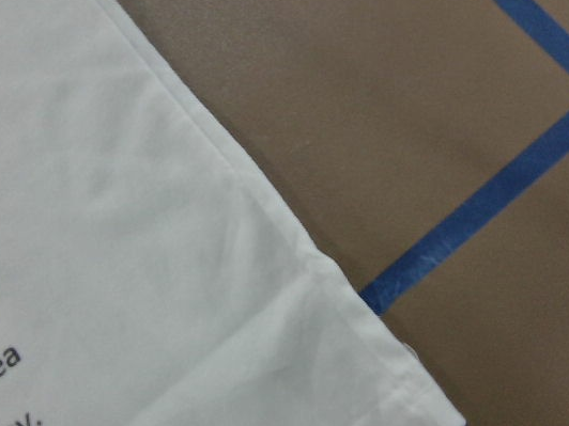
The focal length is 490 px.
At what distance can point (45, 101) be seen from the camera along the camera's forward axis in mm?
188

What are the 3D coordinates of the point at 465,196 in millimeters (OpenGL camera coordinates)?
(61, 5, -165)

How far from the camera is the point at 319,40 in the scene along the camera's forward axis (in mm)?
179

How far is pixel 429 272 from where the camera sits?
164 mm

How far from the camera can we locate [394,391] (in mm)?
158

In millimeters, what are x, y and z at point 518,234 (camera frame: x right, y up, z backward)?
(77, -7, -161)

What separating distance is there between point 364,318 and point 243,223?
52mm

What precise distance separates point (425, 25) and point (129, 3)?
4.41 inches

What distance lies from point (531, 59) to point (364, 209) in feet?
0.255

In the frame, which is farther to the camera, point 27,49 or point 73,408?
point 27,49

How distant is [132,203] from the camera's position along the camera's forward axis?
0.178 m

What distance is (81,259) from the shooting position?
0.582 feet

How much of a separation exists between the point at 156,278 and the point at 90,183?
4.3 cm

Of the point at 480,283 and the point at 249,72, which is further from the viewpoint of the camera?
the point at 249,72

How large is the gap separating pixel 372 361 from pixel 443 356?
23 mm

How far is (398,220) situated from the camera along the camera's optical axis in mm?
167

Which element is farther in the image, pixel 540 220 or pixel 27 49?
pixel 27 49

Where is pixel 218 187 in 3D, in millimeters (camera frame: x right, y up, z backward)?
(-23, 9, -174)

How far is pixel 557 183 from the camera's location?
162 millimetres

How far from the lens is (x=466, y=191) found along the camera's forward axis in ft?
0.542

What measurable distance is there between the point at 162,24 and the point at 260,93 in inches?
1.90
